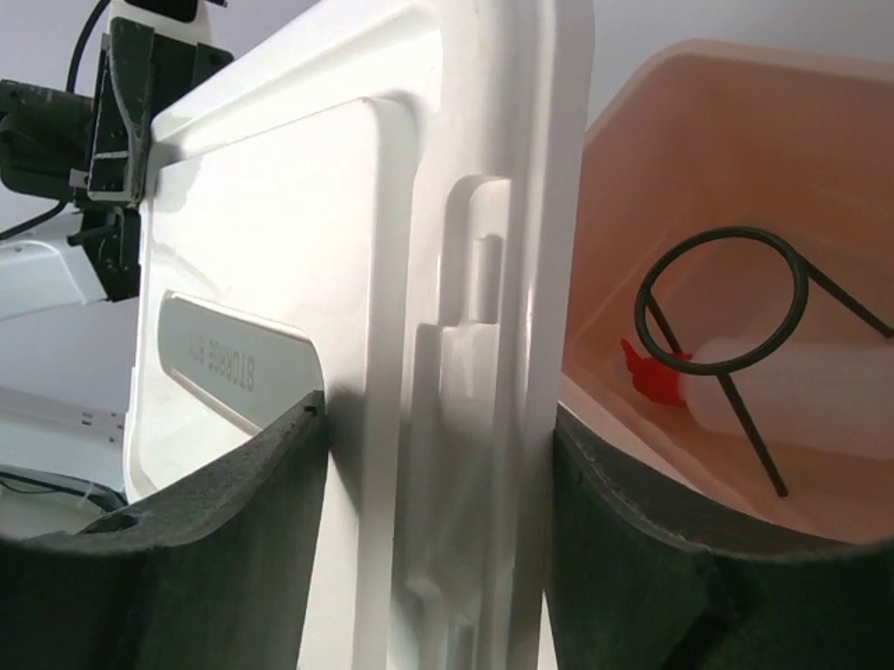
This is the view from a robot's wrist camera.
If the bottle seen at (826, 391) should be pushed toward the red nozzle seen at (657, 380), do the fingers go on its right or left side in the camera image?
right

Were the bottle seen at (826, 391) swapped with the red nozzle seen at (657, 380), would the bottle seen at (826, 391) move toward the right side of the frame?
no

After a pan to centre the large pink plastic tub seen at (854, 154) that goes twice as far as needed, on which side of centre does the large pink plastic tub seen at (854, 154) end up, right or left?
left

